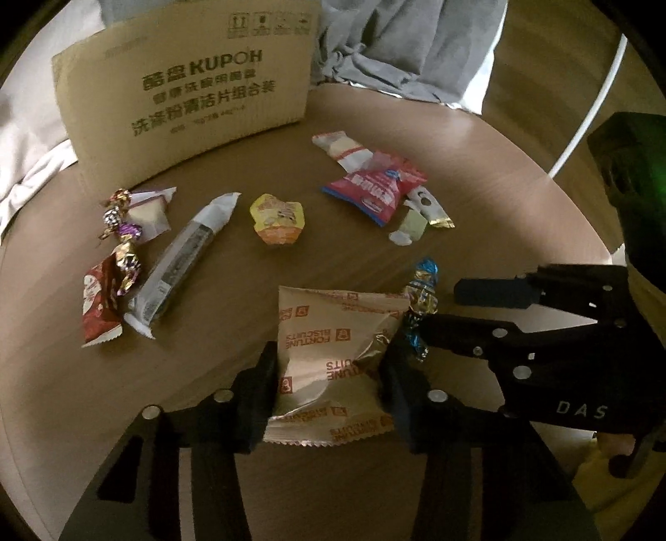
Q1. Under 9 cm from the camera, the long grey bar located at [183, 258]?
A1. nope

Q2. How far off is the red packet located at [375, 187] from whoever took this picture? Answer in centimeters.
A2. Its depth is about 18.1 cm.

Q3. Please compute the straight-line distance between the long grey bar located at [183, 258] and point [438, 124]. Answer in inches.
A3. They're about 16.4 in apart.

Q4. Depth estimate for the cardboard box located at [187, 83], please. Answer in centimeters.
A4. Roughly 12.6 cm from the viewpoint.

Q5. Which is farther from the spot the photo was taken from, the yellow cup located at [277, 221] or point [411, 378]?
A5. Looks like the yellow cup located at [277, 221].

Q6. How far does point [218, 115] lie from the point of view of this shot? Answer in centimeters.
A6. Depth: 17.1 cm.

